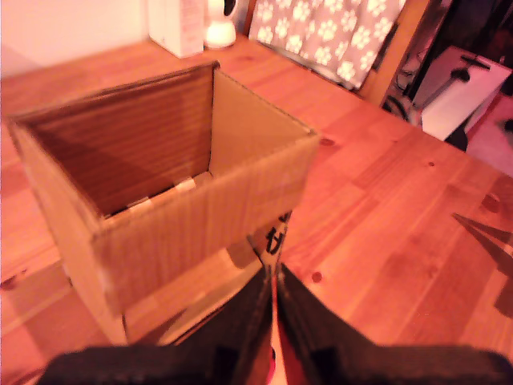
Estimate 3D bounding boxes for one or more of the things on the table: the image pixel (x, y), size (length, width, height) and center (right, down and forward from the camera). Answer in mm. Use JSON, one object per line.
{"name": "open cardboard box", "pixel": [140, 188], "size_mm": [151, 109, 175], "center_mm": [-62, 24, 277]}

